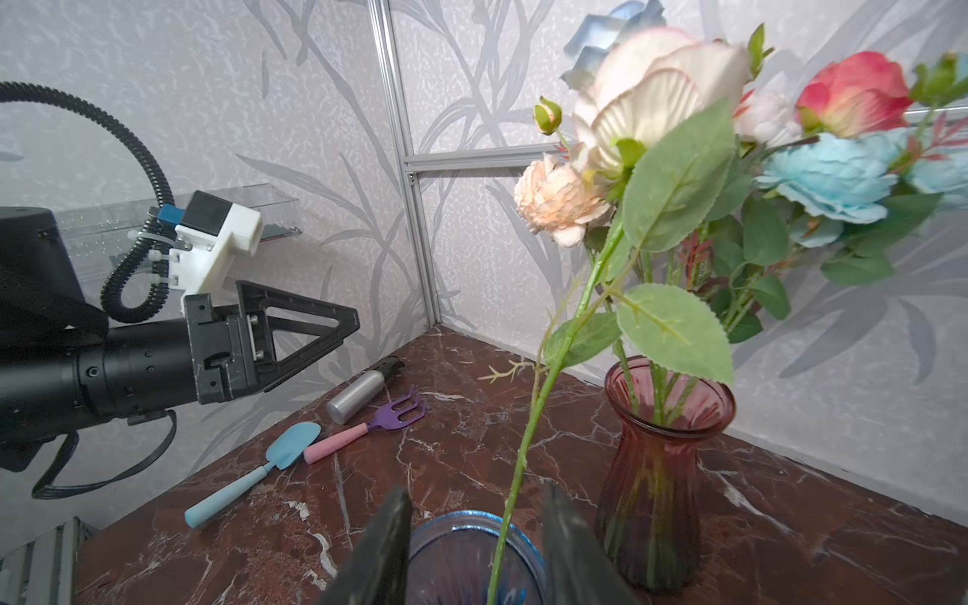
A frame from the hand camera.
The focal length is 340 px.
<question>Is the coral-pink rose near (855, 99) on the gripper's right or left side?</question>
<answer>Right, I think.</answer>
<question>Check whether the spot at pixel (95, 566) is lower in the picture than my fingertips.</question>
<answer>Yes.</answer>
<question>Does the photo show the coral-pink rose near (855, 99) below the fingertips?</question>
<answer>No.</answer>
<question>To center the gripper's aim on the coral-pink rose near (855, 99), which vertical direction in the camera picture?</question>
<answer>Needs to go up.</answer>
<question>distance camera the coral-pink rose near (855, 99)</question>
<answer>I'd say 26.7 centimetres.</answer>
